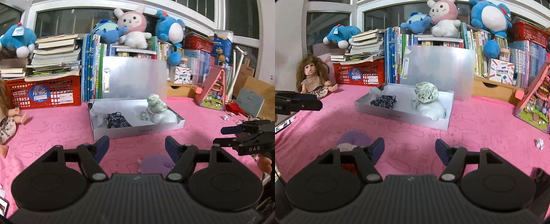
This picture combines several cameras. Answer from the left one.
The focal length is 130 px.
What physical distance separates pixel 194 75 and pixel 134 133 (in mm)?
601

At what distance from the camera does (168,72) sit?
0.73 metres

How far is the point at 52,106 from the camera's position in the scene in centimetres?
47.1

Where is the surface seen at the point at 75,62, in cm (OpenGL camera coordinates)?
(-23.5, 17.6, -42.9)

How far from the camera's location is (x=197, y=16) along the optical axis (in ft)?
2.40

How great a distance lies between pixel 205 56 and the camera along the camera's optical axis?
751mm

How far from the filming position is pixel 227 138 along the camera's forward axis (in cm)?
20.2

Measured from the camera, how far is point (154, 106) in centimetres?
42.8

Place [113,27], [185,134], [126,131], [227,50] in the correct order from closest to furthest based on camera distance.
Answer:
[126,131]
[185,134]
[113,27]
[227,50]

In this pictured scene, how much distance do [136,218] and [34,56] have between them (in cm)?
58.8

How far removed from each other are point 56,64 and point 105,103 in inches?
9.97

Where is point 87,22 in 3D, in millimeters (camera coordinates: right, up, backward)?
(-322, 556, -643)

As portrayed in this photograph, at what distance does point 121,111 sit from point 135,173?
11.01 inches

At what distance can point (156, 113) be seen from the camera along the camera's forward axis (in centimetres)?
43.5

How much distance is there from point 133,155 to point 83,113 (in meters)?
0.27

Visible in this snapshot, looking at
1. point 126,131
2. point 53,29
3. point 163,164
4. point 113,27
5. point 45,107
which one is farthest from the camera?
point 53,29

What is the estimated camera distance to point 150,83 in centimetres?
61.6

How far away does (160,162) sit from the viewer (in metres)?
0.24

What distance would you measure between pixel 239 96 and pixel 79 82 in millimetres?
999

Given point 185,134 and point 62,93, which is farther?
point 62,93

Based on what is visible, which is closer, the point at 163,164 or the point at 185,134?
the point at 163,164

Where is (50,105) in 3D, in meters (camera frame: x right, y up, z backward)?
(-0.379, 0.012, -0.466)

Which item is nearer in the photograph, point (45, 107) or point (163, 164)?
point (163, 164)
